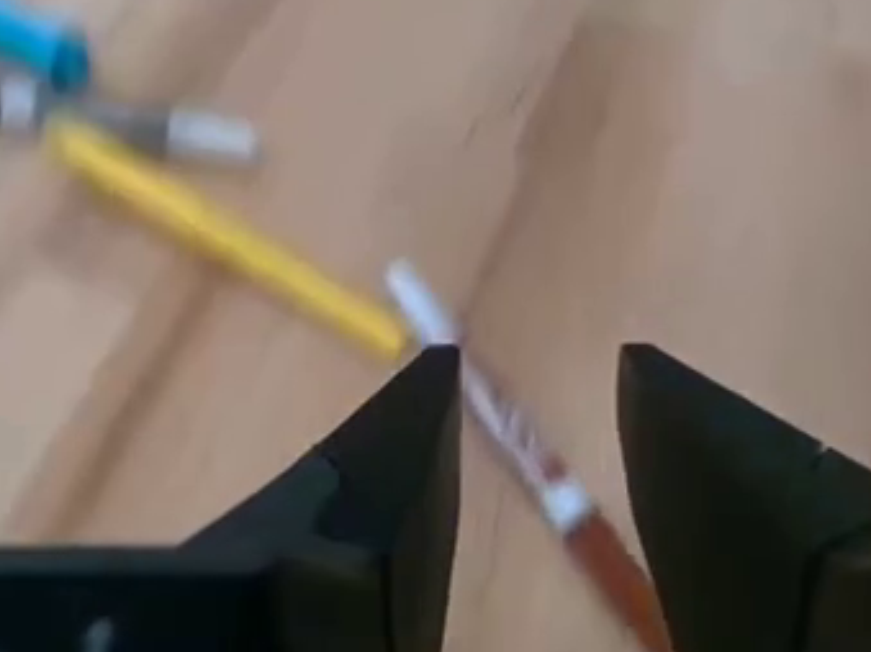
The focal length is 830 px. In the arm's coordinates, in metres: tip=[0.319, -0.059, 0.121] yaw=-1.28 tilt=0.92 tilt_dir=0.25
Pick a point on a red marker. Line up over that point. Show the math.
Red marker: at (530, 476)
Spot straight below the gripper: (487, 582)
Gap right in the image ≈ 0.012 m
Gap up in the image ≈ 0.028 m
Image right, in the arm's axes = (cos(yaw), sin(yaw)) = (cos(-1.28), sin(-1.28)) = (0.287, -0.958)
Image up, in the arm's axes = (-sin(yaw), cos(yaw)) = (0.958, 0.287)
Move = gap right × image right + gap up × image up = 0.012 × (0.287, -0.958) + 0.028 × (0.958, 0.287) = (0.030, -0.003) m
Target = tip + move = (0.319, -0.059) + (0.030, -0.003) = (0.349, -0.062) m
Distance to move = √(0.030² + (-0.003)²) = 0.030 m
Already lined up (within 0.02 m)? 0.030 ≥ 0.02, so no
